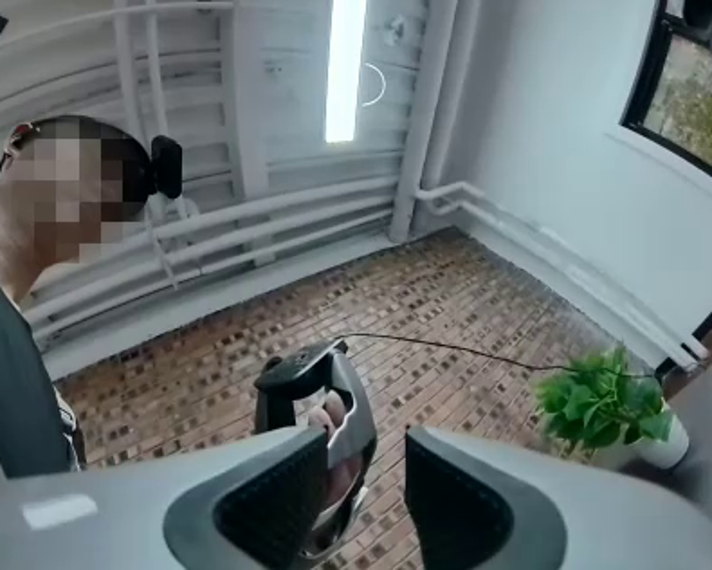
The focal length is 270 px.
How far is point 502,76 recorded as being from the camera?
5.770ft

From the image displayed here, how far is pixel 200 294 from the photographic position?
170.7 centimetres

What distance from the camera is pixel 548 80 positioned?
4.928 feet

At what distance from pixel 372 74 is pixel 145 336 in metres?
2.451

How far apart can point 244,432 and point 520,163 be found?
2.641 meters

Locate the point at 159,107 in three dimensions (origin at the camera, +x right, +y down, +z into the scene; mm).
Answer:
(-918, -830, 990)

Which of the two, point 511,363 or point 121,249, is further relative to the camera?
point 511,363

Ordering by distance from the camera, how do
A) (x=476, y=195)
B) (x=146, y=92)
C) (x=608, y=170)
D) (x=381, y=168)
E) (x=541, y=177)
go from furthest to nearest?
1. (x=381, y=168)
2. (x=476, y=195)
3. (x=541, y=177)
4. (x=608, y=170)
5. (x=146, y=92)

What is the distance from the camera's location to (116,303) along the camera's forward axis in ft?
4.324

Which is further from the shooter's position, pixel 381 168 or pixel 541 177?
pixel 381 168

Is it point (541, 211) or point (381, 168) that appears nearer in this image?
point (541, 211)

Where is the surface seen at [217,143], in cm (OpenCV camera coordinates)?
(-90.1, -91.8, 155.9)

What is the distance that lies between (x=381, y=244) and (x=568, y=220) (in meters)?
1.552

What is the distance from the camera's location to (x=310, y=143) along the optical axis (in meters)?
1.947

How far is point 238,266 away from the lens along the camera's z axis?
76.61 inches

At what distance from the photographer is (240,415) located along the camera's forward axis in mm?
1152

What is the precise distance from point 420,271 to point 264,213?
1241mm

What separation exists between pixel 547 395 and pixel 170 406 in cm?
149.8

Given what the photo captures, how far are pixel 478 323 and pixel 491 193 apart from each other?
1255 mm

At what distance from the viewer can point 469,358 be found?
1.516 m

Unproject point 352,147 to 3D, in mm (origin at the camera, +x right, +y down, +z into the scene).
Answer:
(-37, -1173, 2178)

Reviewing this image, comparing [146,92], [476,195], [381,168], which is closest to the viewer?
[146,92]

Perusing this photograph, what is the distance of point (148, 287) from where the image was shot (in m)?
1.415
